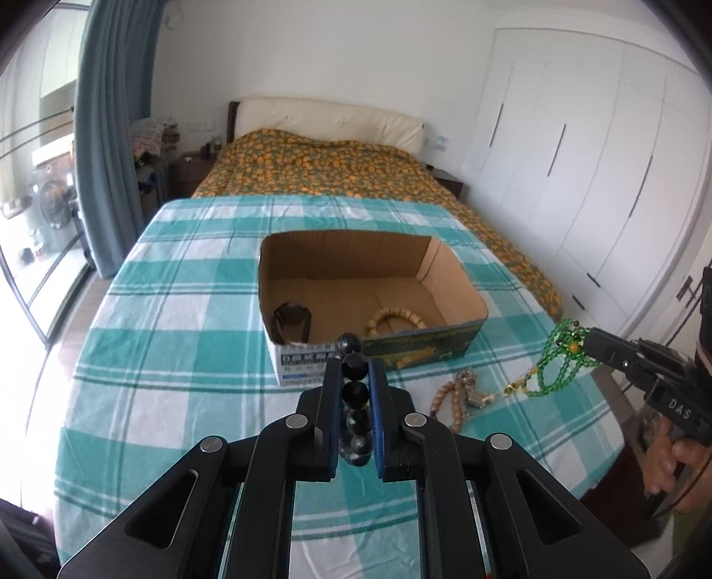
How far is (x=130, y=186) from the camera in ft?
4.140

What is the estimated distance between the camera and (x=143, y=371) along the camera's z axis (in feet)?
0.870

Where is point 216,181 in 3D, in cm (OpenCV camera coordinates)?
(-85.4, -67.2, 146.9)

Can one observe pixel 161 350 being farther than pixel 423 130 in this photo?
No

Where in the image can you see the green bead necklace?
[558,366]

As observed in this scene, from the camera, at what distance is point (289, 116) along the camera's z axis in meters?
1.874

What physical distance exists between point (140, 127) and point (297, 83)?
4.407ft

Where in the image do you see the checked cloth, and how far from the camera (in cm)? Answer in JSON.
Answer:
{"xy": [175, 357], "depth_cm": 29.6}

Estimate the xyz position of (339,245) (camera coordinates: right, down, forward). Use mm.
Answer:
(-26, -69, 431)

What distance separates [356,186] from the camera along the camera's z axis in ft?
5.536

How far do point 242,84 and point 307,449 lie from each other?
255.8 centimetres

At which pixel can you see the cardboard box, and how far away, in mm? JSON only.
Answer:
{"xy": [463, 308], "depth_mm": 401}

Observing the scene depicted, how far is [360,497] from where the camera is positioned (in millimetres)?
220

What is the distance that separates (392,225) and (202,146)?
7.234ft

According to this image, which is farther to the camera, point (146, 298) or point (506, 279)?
point (506, 279)

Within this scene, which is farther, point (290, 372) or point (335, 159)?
point (335, 159)

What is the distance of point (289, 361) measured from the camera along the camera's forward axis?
277 mm

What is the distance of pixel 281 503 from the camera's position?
0.148ft

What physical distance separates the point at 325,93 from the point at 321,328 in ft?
7.638

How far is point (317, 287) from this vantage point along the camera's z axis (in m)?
0.446
